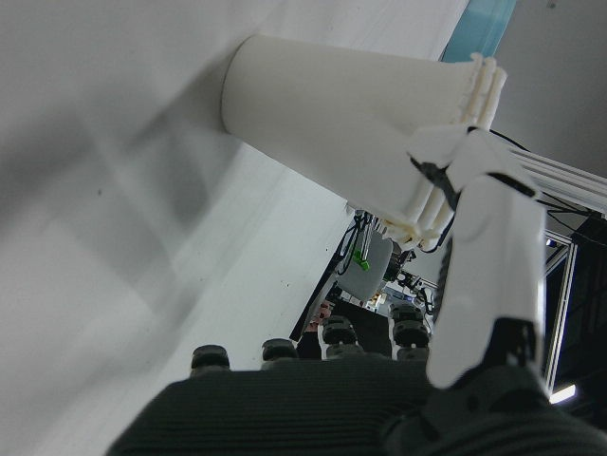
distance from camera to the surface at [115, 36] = 14.0 centimetres
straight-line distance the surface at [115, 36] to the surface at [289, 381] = 11.9 centimetres
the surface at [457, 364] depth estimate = 8.1 centimetres
